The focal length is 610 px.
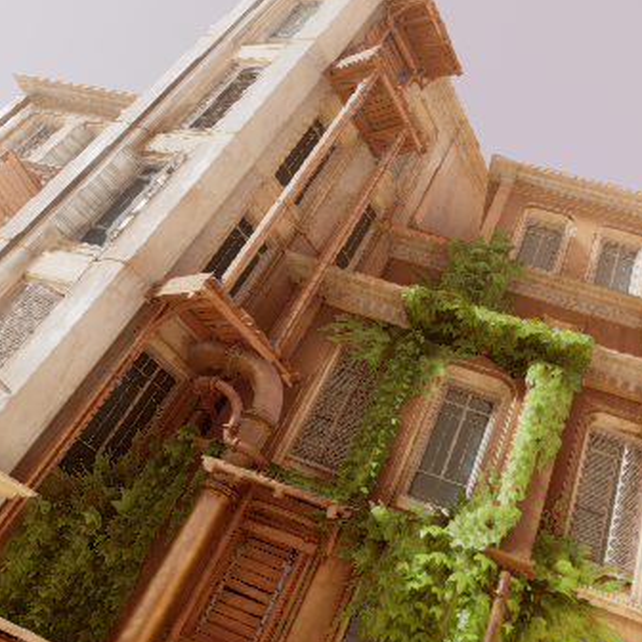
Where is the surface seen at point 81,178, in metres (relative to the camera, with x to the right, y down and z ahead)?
(-4.80, -2.86, 13.42)

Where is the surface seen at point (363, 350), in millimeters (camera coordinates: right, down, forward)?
(935, 626, 12473)

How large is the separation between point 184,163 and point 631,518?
10.9 m

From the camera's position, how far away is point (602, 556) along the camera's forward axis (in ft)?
32.5

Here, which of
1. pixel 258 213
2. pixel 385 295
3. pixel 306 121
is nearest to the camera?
pixel 385 295

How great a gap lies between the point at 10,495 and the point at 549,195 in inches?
613

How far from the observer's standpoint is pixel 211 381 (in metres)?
10.7

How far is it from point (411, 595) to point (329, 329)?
5.62 meters

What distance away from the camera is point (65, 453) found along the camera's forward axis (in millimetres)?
10520

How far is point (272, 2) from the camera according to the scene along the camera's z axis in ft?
57.4

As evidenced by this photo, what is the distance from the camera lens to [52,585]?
30.1ft

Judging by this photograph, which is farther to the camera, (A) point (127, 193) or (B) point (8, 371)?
(A) point (127, 193)

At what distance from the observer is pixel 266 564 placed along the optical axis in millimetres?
10139

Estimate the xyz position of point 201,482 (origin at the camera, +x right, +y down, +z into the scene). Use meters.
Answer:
(-1.85, 2.60, 9.92)

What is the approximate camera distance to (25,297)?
11.2 meters

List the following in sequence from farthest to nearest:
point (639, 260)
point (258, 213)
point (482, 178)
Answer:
point (482, 178), point (639, 260), point (258, 213)

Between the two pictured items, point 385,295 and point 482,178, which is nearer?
point 385,295

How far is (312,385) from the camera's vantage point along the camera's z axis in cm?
1217

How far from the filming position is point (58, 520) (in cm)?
965

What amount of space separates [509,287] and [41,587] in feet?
40.6

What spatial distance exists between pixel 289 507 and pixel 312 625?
1979mm

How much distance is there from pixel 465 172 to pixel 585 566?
14557mm

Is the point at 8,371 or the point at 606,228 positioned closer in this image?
the point at 8,371
